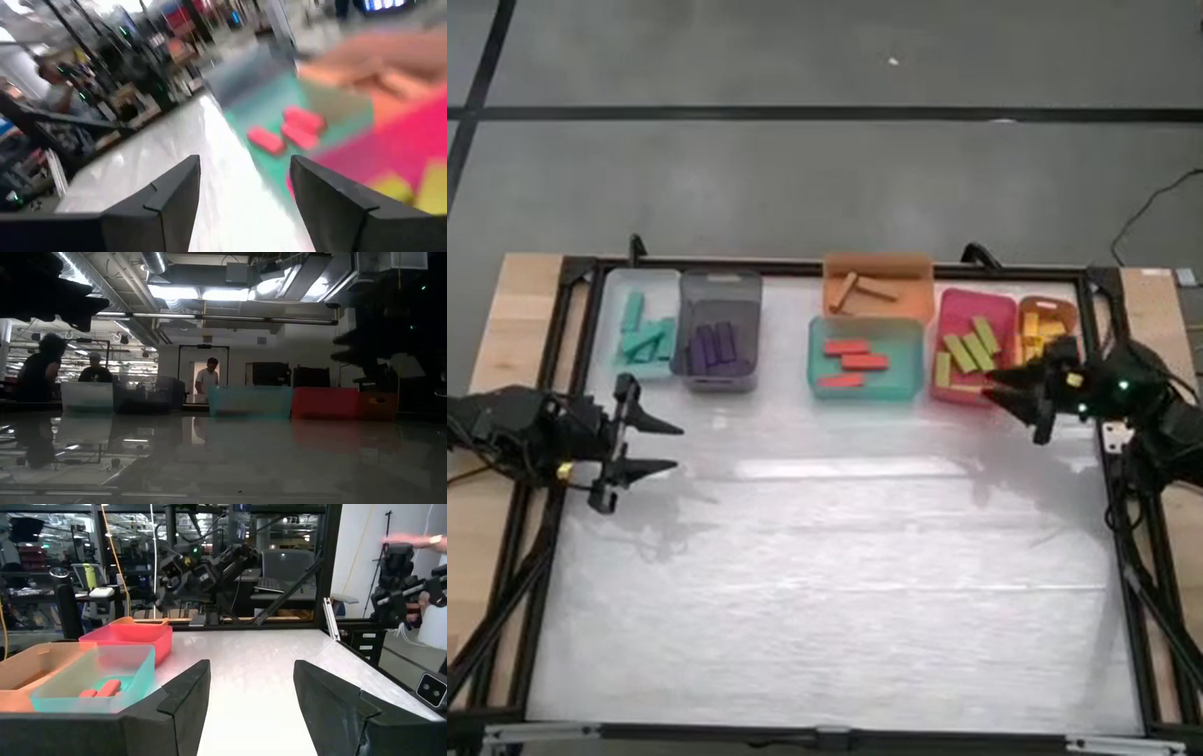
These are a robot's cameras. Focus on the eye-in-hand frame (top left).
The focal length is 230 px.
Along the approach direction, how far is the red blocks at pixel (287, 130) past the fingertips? Around 0.208 m.
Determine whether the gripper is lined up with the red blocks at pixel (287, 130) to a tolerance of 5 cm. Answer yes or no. No.
